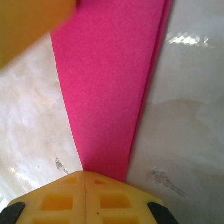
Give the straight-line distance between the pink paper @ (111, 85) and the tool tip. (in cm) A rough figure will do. 5
